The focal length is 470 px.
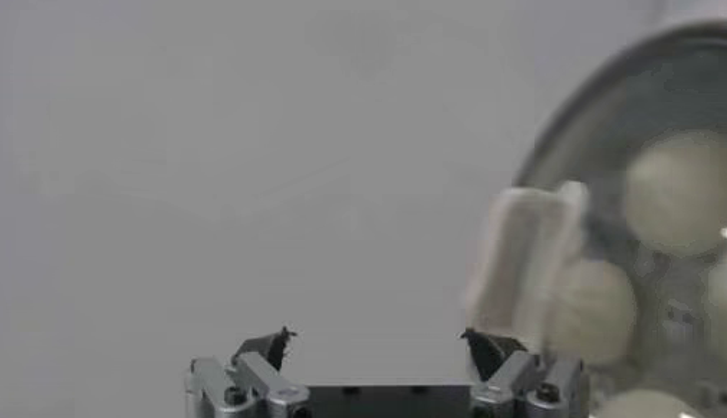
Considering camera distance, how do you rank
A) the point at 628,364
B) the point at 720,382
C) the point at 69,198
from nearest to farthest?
1. the point at 720,382
2. the point at 628,364
3. the point at 69,198

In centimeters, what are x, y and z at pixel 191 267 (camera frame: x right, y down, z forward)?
(-20.1, 6.9, 54.5)

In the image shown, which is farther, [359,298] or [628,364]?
[359,298]

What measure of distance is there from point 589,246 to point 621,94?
116mm

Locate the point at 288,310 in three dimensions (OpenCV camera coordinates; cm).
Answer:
(-9.0, 12.1, 55.6)

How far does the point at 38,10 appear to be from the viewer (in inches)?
20.04

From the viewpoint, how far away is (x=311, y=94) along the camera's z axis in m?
0.547

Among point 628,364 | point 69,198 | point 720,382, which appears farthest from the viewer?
point 69,198

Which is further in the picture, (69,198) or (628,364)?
(69,198)

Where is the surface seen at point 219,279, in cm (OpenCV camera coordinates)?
(-17.0, 8.3, 55.0)

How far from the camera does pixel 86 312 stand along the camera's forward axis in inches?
20.60

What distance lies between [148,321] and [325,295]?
0.207 m

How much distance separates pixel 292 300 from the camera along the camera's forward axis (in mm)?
557

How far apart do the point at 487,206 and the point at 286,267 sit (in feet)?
0.813

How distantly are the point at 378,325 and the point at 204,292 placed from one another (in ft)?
0.683

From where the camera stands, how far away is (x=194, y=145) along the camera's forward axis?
54.3 cm

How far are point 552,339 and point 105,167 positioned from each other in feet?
1.598

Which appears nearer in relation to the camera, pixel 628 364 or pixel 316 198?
pixel 628 364

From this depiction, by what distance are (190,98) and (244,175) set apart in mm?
107

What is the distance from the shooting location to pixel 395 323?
558 millimetres

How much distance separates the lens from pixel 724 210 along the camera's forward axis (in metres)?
0.275

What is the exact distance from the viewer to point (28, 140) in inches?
20.07

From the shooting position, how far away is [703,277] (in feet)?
0.927
